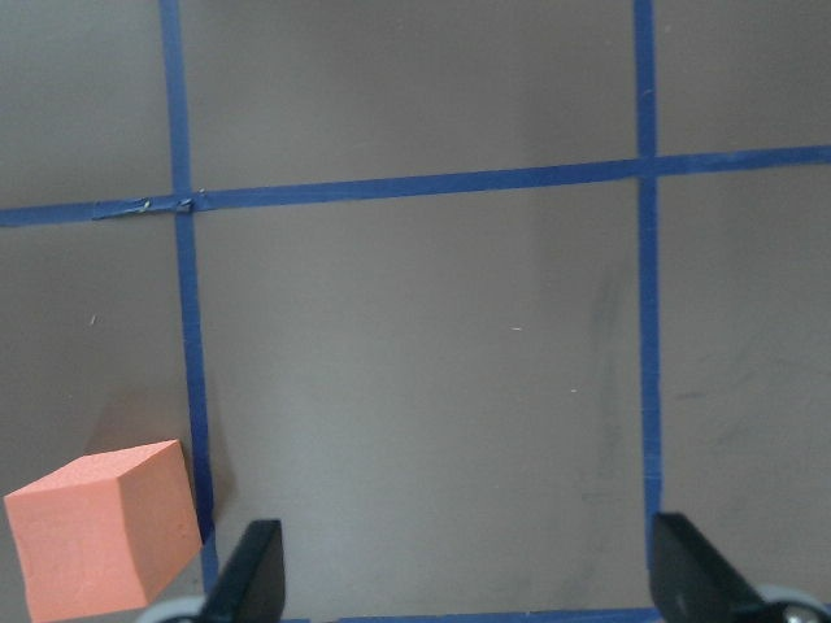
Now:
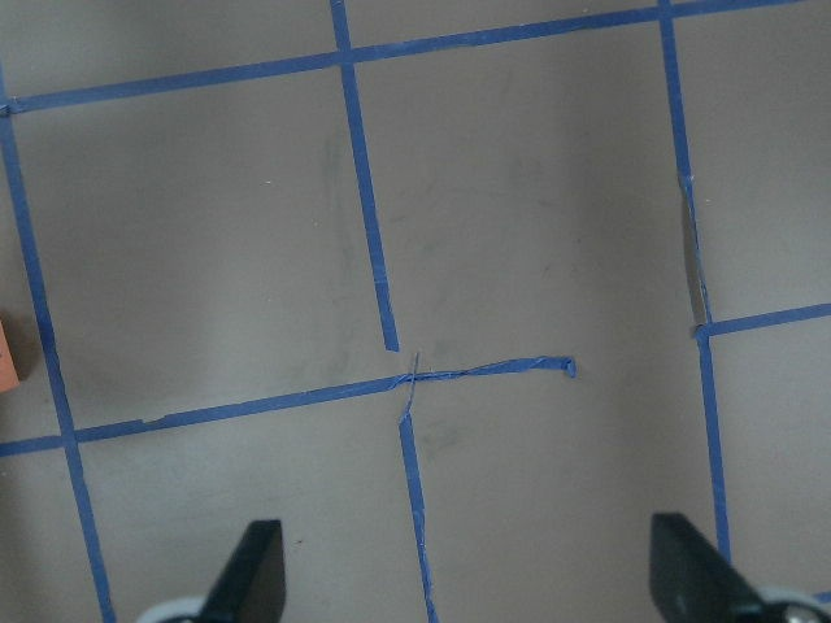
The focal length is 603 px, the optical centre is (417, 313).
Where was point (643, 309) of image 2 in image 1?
out of view
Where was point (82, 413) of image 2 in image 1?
hidden
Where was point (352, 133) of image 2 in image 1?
[642, 272]
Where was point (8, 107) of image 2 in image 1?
[192, 202]
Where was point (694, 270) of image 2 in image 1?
out of view
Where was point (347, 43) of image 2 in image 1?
[652, 149]
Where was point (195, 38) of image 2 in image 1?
[443, 129]
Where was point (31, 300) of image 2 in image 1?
[192, 448]
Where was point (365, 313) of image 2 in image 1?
[626, 517]
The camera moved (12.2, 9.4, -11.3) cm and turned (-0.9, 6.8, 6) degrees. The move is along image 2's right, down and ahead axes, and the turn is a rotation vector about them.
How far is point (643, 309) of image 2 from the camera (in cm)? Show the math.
Same point in image 1: out of view, so can't triangulate
Depth ≈ 46.1 cm
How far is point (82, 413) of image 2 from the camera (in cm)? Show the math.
Same point in image 1: hidden, so can't triangulate
Depth ≈ 44.2 cm
